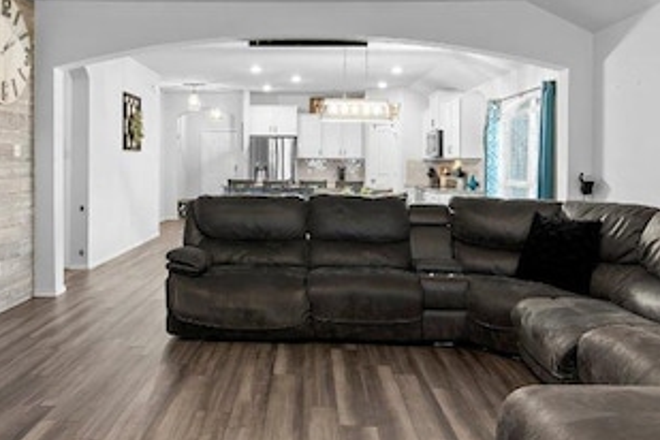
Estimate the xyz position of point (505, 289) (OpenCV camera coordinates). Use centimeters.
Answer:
(114, 44, 444)

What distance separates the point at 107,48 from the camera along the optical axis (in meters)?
5.95

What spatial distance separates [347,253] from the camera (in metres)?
5.04

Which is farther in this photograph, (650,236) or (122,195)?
(122,195)

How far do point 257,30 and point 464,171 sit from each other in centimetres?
467

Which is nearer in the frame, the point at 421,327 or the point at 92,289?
the point at 421,327

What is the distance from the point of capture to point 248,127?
40.9ft

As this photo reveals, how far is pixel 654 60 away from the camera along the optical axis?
493 centimetres

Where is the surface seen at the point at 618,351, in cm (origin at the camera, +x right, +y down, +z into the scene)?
(125, 56, 298)

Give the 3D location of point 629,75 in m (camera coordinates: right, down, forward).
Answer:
(2.41, -1.17, 5.34)

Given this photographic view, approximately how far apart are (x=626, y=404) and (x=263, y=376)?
2.21m

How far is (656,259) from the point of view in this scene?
3.85 meters

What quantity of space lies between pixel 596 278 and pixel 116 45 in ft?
14.5

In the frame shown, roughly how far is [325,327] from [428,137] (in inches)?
296

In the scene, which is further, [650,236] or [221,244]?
[221,244]

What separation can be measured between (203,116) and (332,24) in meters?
7.22

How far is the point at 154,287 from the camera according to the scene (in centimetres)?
653

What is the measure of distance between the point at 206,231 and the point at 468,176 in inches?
216

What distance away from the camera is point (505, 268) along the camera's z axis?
486 cm

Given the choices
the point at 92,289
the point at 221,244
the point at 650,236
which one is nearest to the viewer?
the point at 650,236

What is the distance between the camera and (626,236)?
14.1ft

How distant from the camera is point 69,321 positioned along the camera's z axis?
203 inches

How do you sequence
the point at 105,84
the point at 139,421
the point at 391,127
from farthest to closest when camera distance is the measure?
the point at 391,127 → the point at 105,84 → the point at 139,421
